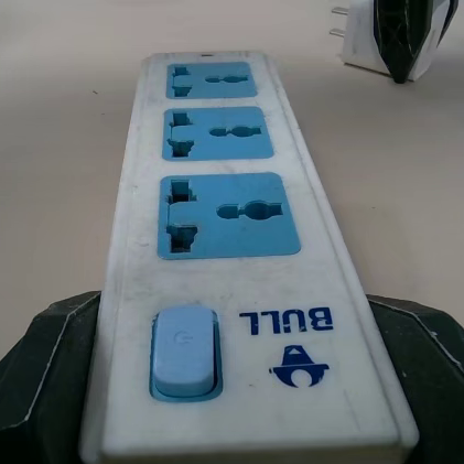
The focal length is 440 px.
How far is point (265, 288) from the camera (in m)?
0.084
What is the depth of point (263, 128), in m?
0.131
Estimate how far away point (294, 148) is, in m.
0.124
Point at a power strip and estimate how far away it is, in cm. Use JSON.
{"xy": [223, 208], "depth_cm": 10.6}
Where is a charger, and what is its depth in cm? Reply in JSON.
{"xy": [358, 32], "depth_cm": 22.1}
